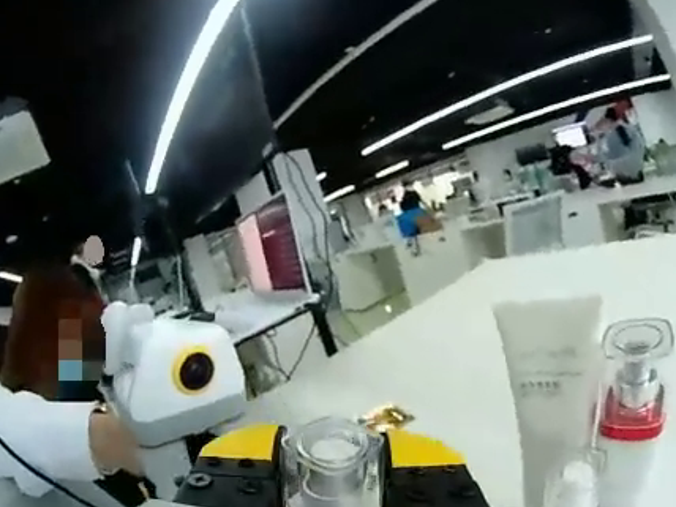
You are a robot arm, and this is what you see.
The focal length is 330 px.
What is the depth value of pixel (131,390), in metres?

0.14

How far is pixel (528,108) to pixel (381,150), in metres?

2.58

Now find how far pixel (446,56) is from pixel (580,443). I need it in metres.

4.06

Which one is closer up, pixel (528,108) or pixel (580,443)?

pixel (580,443)

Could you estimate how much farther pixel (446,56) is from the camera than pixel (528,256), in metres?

2.19

